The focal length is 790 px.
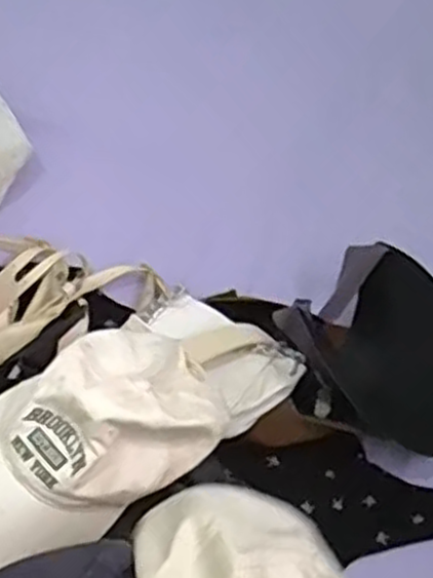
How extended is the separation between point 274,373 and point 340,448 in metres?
0.113

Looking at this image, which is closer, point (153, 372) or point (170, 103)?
point (153, 372)

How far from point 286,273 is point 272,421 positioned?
0.245 metres

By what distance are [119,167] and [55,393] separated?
1.595 ft

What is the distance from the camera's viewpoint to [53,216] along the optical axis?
1007 millimetres

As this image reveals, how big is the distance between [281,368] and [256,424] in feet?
0.211

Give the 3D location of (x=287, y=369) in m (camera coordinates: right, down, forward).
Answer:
(0.073, 0.084, 0.813)

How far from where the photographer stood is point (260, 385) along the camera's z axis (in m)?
0.798

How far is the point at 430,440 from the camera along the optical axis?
0.850 meters

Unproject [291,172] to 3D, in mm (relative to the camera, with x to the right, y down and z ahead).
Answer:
(100, -152, 1075)

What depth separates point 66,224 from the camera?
1.005 m

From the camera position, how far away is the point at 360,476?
830 millimetres

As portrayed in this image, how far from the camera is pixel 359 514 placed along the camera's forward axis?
81.4 cm

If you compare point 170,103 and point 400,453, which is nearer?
point 400,453

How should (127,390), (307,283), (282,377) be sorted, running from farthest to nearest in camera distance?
(307,283)
(282,377)
(127,390)

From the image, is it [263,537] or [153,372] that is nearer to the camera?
[263,537]

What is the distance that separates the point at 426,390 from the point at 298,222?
11.29 inches

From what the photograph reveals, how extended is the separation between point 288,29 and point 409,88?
195 millimetres

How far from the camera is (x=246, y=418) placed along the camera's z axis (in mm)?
799

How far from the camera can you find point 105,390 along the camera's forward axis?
0.623m

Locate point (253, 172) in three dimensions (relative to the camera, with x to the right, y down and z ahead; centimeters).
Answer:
(4.9, -15.2, 106.7)

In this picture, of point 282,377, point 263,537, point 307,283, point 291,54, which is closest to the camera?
point 263,537

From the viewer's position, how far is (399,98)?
1.147 metres
